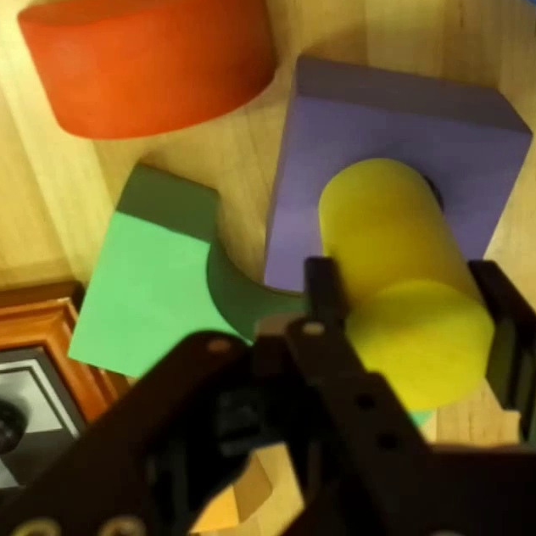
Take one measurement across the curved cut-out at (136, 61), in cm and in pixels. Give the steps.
Real size ≈ 7.4 cm
Edge pixels: (41, 79), (270, 38)
Size in pixels = √((270 - 41)² + (79 - 38)²) = 233 px
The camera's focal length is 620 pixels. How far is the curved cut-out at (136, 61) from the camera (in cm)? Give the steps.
Distance from the camera = focal length · real size / size in pixels = 620 · 7.4 / 233 = 19.7 cm
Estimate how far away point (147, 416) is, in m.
0.097
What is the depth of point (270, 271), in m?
0.223
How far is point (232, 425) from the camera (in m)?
0.115
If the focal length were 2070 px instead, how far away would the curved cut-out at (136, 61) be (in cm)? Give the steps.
Distance from the camera = focal length · real size / size in pixels = 2070 · 7.4 / 233 = 65.7 cm
